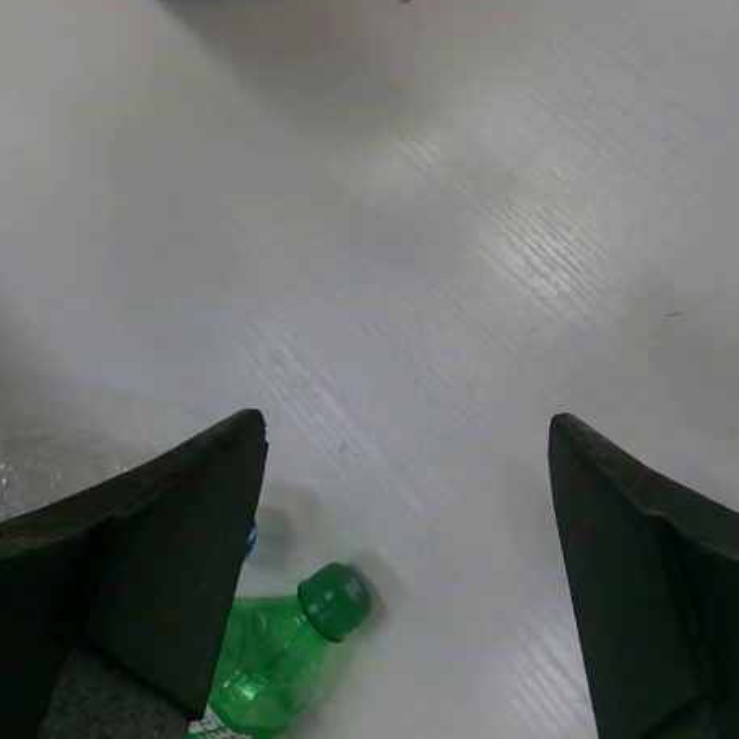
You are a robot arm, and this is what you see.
How far left or right of the fingertips is the green bottle near (x=278, y=640)? Tell me briefly.

About 6.1cm left.

Camera distance of the green bottle near (x=278, y=640)? Answer in a sentence.

That's 28.3cm.

